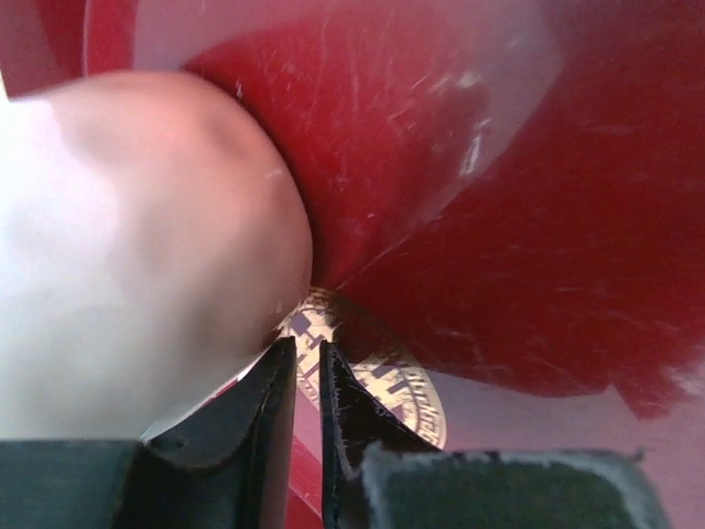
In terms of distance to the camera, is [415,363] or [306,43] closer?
[306,43]

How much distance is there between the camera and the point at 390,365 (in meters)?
0.133

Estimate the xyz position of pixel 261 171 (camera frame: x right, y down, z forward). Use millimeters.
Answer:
(-21, -21, 109)

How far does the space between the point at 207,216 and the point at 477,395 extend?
76mm

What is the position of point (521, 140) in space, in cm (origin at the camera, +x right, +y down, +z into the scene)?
(2.7, -1.9, 7.5)

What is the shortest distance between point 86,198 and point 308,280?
0.058 m

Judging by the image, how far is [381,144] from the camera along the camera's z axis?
94mm

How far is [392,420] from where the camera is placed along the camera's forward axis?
84 mm

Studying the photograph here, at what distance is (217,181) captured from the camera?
102 mm

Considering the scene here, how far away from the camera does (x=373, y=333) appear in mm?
130

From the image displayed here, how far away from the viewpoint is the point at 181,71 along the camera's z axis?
125mm

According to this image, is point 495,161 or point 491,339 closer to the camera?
point 495,161

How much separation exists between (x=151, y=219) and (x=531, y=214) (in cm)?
7.1

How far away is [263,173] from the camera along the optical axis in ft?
0.357

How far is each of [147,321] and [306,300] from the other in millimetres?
59

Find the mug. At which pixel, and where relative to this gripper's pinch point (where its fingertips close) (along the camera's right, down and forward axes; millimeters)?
[78, 252], offset (-38, -28, -60)

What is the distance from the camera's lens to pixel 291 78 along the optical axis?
0.101 meters

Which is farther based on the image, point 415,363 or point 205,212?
point 415,363
